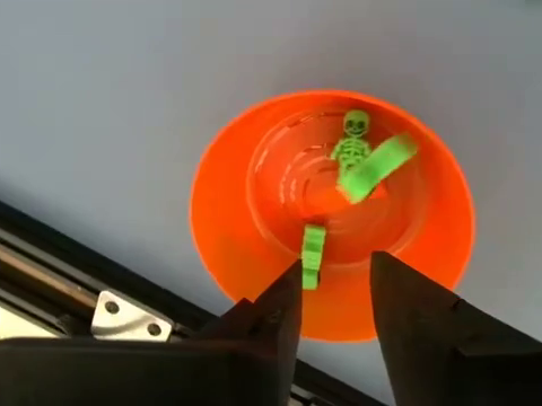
So how far away from us is the block at (374, 169) in this picture? Answer in a sentence. -> The block at (374, 169) lies at roughly 14.6 cm from the camera.
Need depth of the spot at pixel (472, 46) from the camera. Answer in a sentence. -> In camera coordinates, the spot at pixel (472, 46) has a depth of 15.3 cm.
At what distance from the camera does the skeleton at (355, 129) appear? Answer in a sentence. -> Seen from the camera, the skeleton at (355, 129) lies at a depth of 16.4 cm.
